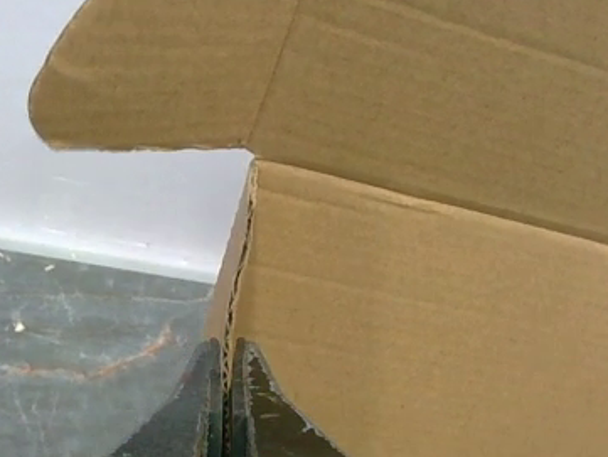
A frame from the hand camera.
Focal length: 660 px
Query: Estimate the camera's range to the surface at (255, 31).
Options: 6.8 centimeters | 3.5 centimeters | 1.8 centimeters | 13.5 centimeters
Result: 13.5 centimeters
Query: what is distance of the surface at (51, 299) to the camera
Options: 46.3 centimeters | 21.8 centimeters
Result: 46.3 centimeters
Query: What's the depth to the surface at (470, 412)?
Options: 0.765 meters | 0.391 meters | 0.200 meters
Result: 0.200 meters
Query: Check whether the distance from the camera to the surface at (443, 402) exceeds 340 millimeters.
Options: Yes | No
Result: No
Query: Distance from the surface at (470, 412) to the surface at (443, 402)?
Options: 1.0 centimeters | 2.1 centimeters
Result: 1.0 centimeters
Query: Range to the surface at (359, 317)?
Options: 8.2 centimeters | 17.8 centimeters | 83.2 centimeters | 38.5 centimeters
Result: 17.8 centimeters
